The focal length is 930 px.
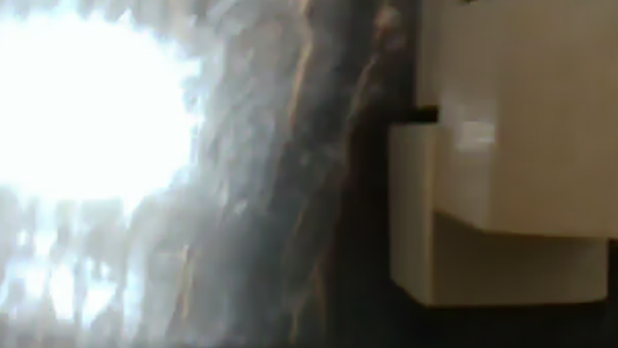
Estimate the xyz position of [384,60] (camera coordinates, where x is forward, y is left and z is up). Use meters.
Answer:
(0.286, -0.023, 0.034)

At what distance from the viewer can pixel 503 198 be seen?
0.194m

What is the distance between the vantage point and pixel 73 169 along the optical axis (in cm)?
27.7

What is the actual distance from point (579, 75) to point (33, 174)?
0.160 m

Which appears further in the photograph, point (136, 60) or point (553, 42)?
point (136, 60)

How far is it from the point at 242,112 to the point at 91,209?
0.174ft

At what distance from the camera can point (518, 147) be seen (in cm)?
19.3

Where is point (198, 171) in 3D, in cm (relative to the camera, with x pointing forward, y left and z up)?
(28.1, 3.3, 0.1)

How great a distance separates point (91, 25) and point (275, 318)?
10.2cm

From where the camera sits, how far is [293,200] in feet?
0.933

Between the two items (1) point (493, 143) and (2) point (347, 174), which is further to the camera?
(2) point (347, 174)

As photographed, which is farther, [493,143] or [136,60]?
[136,60]

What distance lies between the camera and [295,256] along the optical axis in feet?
0.936

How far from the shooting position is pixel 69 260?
0.277 metres

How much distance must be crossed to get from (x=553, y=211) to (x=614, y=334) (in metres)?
0.124

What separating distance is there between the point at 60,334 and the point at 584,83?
0.170 m

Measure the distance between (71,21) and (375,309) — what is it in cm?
12.5

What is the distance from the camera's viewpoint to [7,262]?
27.5 centimetres

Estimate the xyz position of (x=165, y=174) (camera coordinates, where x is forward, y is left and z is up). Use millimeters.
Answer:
(280, 43, 0)

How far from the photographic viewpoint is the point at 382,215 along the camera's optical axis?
28.8cm

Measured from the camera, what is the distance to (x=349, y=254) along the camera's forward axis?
28.7cm
